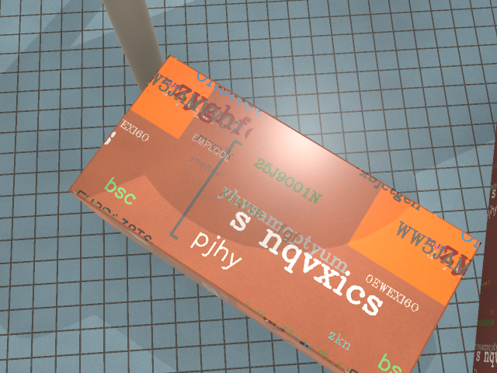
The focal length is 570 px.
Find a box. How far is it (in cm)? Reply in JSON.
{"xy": [276, 224], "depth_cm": 20.0}
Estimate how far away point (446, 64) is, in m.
0.295
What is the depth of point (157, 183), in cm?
20.3
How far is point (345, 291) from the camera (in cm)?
19.4
